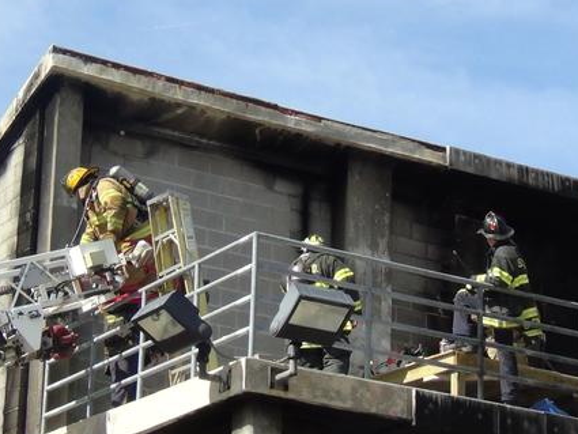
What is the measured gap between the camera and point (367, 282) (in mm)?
12518

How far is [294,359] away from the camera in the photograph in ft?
38.1

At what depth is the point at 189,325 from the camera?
1146cm

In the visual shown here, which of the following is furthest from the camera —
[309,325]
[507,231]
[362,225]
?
[362,225]

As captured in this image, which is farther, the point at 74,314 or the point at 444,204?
the point at 444,204

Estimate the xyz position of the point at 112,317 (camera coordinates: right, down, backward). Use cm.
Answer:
(-149, 85, -1409)

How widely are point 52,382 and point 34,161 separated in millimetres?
2306

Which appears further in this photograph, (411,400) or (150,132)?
(150,132)

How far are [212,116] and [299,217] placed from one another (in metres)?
1.50

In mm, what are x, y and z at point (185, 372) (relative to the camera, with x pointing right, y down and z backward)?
(-837, 1256, -13587)

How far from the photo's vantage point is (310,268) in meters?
14.3

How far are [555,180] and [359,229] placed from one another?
2.48 m

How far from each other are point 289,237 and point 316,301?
5.62m

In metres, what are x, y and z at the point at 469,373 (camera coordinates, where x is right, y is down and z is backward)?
(1.41, 1.22, -13.12)

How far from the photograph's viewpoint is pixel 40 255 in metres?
13.9

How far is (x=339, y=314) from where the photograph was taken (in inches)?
453

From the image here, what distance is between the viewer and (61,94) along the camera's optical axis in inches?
622

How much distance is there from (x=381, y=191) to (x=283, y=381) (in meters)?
5.96

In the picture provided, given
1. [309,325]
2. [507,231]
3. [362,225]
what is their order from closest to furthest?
[309,325] → [507,231] → [362,225]

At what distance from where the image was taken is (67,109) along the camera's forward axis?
15.8 metres

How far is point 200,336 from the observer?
1151cm

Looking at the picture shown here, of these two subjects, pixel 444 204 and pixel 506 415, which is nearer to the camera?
pixel 506 415

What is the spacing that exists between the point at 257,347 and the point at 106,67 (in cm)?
304
